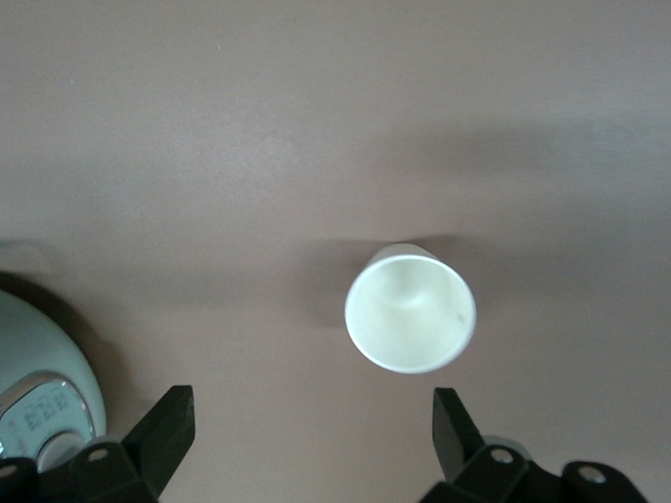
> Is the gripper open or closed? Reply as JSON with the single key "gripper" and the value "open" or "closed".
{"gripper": "open"}
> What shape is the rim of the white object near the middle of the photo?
Round, like a circle
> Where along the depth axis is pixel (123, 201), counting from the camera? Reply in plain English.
That's 33.5 centimetres.
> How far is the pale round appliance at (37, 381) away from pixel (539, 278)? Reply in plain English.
~39.2 centimetres
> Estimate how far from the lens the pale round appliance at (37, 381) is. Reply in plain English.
It's roughly 30.1 centimetres from the lens.
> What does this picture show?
A white cup-like container sits on a plain greyish surface, with two black gripper fingers at the bottom edge and part of a pale, rounded appliance with a control panel at the lower left.
